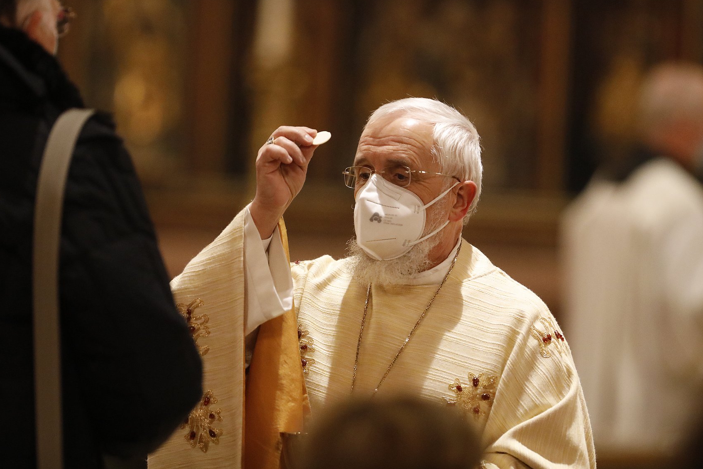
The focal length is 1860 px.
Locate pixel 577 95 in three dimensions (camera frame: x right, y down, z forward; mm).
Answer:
(2336, -1438, 19235)

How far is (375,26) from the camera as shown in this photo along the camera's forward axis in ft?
63.4

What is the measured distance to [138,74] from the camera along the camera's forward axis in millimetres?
18692

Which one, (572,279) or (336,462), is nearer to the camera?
(336,462)

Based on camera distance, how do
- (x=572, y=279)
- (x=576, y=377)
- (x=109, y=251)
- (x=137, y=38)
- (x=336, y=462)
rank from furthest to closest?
(x=137, y=38)
(x=572, y=279)
(x=576, y=377)
(x=109, y=251)
(x=336, y=462)

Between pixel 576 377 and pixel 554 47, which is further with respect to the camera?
pixel 554 47

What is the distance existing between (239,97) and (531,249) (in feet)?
11.0

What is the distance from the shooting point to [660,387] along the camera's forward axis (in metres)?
12.8

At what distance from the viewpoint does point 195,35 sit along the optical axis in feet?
61.5

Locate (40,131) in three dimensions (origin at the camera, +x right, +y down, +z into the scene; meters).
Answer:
(-0.63, -0.21, 3.79)

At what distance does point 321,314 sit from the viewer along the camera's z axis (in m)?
6.07

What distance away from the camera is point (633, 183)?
1337 cm

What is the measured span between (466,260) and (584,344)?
7739mm

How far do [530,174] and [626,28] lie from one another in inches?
70.6

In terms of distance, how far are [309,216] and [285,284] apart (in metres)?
12.6

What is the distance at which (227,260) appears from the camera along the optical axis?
5.57 meters

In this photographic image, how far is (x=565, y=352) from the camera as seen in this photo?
5600 millimetres

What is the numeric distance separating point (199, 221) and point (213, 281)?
12851 millimetres

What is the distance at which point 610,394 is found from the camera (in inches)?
528

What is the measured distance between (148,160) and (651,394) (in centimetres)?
716

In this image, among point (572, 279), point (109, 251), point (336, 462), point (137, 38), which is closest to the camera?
point (336, 462)

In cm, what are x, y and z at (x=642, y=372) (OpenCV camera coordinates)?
(204, 96, 1301)

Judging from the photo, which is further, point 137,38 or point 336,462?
point 137,38
